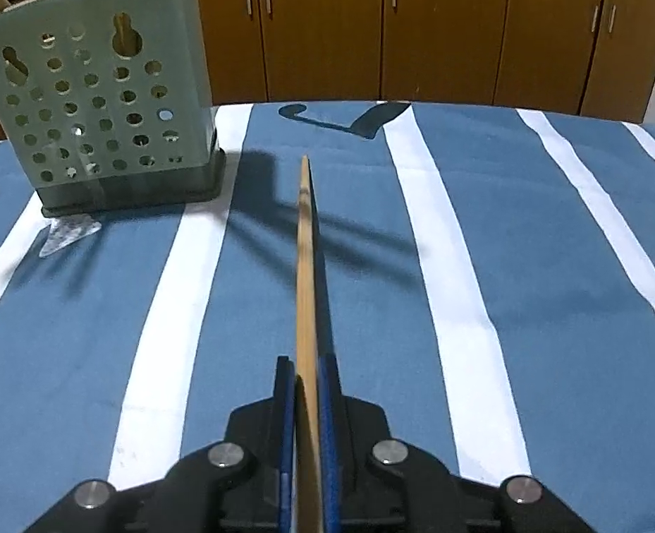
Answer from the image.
the point at (x=193, y=73) distance from viewpoint:
19.8 centimeters.
the point at (x=38, y=355) distance from viewpoint:
17.4 centimeters.
deeper of the point at (x=385, y=222) and the point at (x=92, y=435):
The point at (x=385, y=222).
the point at (x=11, y=371) z-depth:
16.6 centimeters.
estimated depth of the point at (x=228, y=392):
16.7 centimeters.
